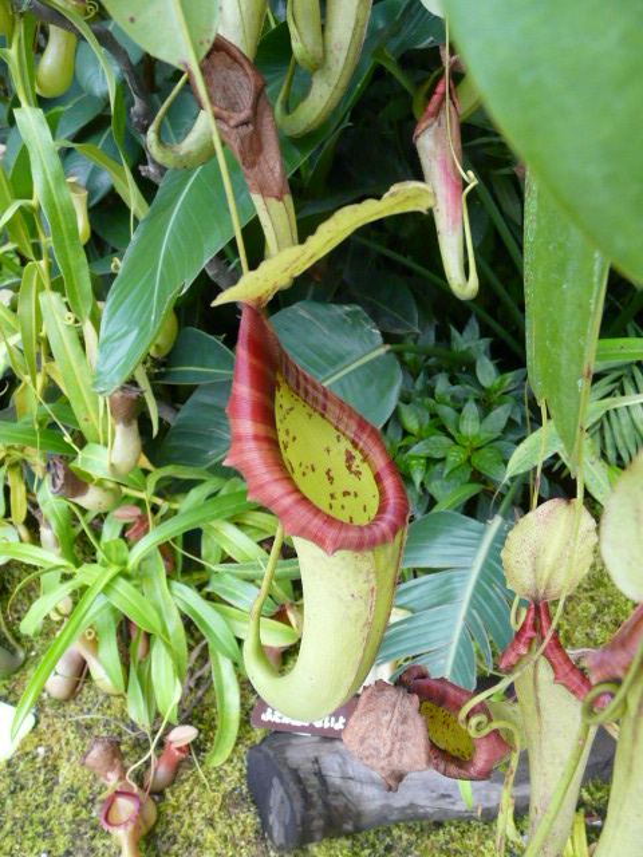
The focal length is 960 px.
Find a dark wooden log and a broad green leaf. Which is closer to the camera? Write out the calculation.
Dark wooden log: pixel (358, 794), depth: about 120.2 cm
Broad green leaf: pixel (196, 205), depth: about 94.1 cm
Compare the depths: 94.1 < 120.2
Answer: broad green leaf
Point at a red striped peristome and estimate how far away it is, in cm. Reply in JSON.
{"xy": [268, 451], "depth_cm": 60.0}
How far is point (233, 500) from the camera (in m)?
1.24
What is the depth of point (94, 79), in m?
1.22
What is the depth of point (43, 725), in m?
1.43
